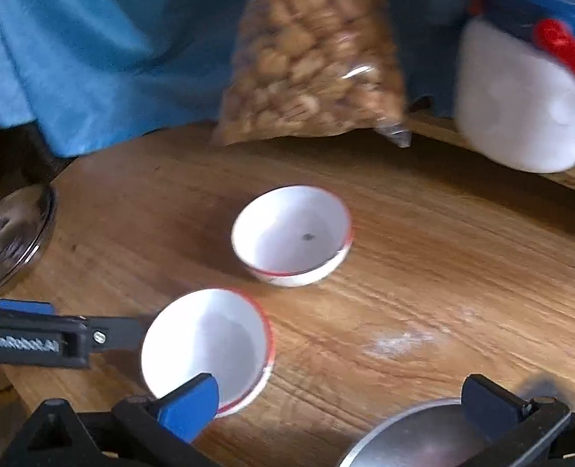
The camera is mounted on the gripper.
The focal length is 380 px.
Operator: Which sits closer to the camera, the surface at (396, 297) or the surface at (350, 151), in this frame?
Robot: the surface at (396, 297)
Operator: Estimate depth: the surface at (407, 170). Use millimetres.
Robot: 351 mm
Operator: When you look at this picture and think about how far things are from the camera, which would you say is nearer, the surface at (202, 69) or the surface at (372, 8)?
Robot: the surface at (372, 8)
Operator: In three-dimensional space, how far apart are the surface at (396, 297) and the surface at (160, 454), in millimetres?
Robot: 216 mm
